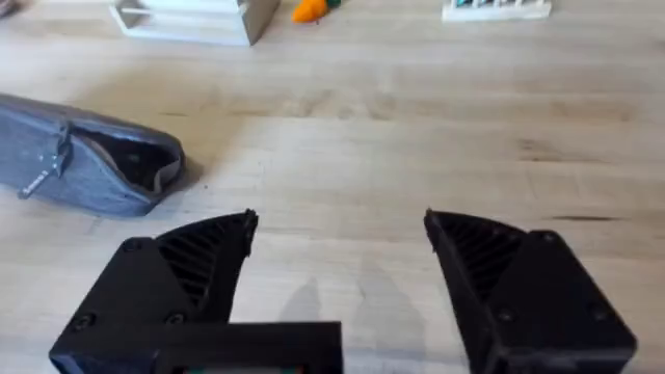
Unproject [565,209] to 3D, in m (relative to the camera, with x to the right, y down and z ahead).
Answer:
(0.190, 0.023, 0.315)

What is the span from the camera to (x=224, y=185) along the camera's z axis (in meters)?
0.357

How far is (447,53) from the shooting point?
441mm

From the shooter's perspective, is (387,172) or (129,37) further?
(129,37)

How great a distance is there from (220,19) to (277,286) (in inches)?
13.41

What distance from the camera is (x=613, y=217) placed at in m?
0.307

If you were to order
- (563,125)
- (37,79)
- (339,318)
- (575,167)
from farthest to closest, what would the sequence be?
(37,79)
(563,125)
(575,167)
(339,318)

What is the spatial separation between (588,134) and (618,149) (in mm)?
27

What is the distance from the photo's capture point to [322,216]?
330mm

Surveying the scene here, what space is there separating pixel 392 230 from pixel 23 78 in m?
0.497

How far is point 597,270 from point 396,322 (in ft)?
0.512

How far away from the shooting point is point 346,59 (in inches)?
17.72

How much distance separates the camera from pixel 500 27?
0.462 meters

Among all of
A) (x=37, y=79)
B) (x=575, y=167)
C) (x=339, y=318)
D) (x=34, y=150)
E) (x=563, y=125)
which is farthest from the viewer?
(x=37, y=79)

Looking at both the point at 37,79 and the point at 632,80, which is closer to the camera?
the point at 632,80

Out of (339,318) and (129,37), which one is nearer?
(339,318)

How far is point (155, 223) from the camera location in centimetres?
33.9

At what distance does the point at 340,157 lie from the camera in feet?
1.200

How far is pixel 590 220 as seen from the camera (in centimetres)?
30.7

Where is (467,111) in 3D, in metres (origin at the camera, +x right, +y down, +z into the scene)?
(0.132, -0.071, 0.386)

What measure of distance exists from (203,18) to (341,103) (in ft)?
0.726

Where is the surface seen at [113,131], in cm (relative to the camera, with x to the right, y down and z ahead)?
(-17.8, -4.0, 30.3)

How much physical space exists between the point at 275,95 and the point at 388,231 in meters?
0.207
